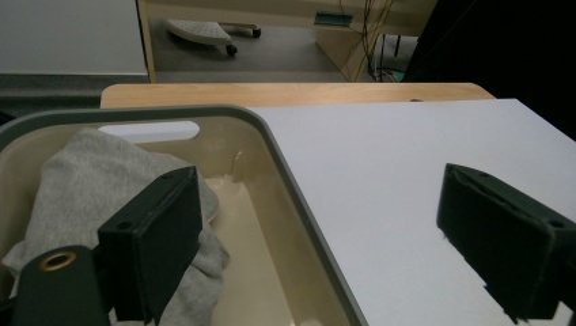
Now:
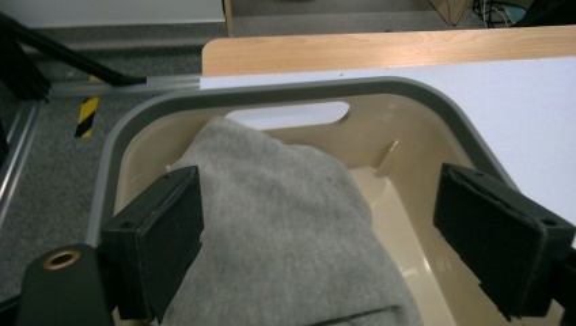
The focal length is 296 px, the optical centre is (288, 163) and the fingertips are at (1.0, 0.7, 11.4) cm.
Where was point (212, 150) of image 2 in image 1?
[78, 148]
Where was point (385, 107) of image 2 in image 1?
[224, 126]
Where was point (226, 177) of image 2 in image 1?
[86, 165]
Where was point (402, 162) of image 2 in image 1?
[247, 169]
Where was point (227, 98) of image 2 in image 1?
[98, 115]
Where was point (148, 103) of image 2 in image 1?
[25, 116]
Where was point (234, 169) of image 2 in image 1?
[93, 159]
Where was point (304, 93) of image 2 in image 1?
[158, 113]
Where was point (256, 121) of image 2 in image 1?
[127, 136]
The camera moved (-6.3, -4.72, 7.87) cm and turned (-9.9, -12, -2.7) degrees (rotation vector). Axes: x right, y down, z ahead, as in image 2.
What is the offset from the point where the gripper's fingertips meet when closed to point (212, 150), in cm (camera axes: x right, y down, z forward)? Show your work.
Same point in image 1: (78, 148)
Lens distortion: small
Without the rotation = (78, 148) rotated by (9.9, 12, 2.7) degrees = (158, 93)
Disparity in y = 93 - 150 = -57 px
Pixels from centre = 93 - 163 = -70 px
Depth = (focal length × move down - pixels from centre × move ahead) / disparity = (296 × (-4.72) - (-70) × 7.87) / (-57) = (-1397.12 - (-550.9)) / (-57) = -846.22 / (-57) = 14.8 cm
Right of the camera = (x - centre x) × depth / focal length = (212 - 288) × 14.8 / 296 = -3.8 cm
Down from the camera = (y - centre y) × depth / focal length = (150 - 163) × 14.8 / 296 = -0.7 cm
Offset = (right, down, depth) - fingertips = (-3.8, -0.7, 14.8) - (1.0, 0.7, 11.4) = (-4.8, -1.4, 3.4) cm
Would the fingertips close on that exact spot? no
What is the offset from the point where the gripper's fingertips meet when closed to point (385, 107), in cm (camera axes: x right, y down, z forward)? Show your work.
Same point in image 1: (224, 126)
Lens distortion: small
Without the rotation = (224, 126) rotated by (9.9, 12, 2.7) degrees = (289, 72)
Disparity in x = 289 - 385 = -96 px
Pixels from centre = 289 - 288 = 1 px
Depth = (focal length × move right - pixels from centre × move ahead) / disparity = (296 × (-6.3) - 1 × 7.87) / (-96) = (-1864.8 - 7.87) / (-96) = -1872.67 / (-96) = 19.5 cm
Right of the camera = (x - centre x) × depth / focal length = (385 - 288) × 19.5 / 296 = 6.4 cm
Down from the camera = (y - centre y) × depth / focal length = (107 - 163) × 19.5 / 296 = -3.7 cm
Offset = (right, down, depth) - fingertips = (6.4, -3.7, 19.5) - (1.0, 0.7, 11.4) = (5.4, -4.4, 8.1) cm
Would the fingertips close on that exact spot? no
